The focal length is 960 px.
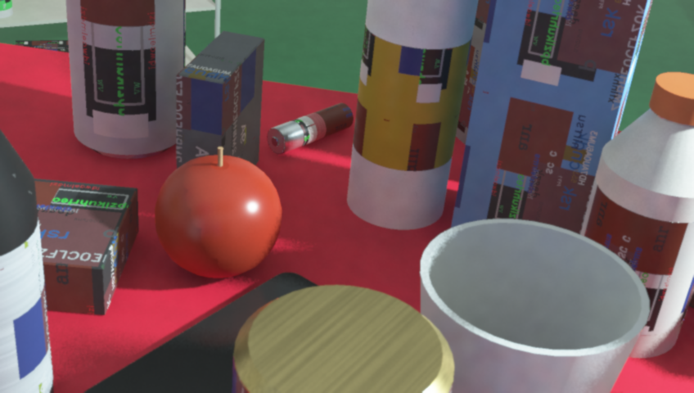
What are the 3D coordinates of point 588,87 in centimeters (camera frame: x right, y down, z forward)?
(12.0, -5.4, 47.4)

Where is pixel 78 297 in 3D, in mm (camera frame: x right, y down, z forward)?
(-132, 50, 469)

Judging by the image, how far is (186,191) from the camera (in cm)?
47.8

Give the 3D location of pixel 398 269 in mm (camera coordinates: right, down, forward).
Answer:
(28, 41, 532)

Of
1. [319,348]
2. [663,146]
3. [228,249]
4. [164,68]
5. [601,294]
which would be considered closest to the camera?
[319,348]

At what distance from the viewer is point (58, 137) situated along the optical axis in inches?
24.62

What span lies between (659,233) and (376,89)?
0.17 meters

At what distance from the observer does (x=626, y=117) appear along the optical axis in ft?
7.17

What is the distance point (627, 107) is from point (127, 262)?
189.8cm

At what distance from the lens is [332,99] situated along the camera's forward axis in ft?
2.34

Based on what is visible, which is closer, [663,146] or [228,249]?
[663,146]

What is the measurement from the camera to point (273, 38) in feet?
7.87

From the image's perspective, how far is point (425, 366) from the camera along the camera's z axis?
0.28 metres

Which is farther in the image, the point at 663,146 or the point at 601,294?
the point at 663,146

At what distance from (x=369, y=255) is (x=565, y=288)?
16.0cm

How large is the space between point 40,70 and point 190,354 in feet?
1.16

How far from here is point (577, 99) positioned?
47.9 centimetres

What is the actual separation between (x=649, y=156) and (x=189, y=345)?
231mm

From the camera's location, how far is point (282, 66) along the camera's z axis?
2255 mm

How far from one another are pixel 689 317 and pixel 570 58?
161mm

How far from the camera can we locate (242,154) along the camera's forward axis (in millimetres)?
583

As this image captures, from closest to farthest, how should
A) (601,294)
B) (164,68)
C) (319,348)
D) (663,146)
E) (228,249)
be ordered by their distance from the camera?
1. (319,348)
2. (601,294)
3. (663,146)
4. (228,249)
5. (164,68)

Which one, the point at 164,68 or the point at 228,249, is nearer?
the point at 228,249
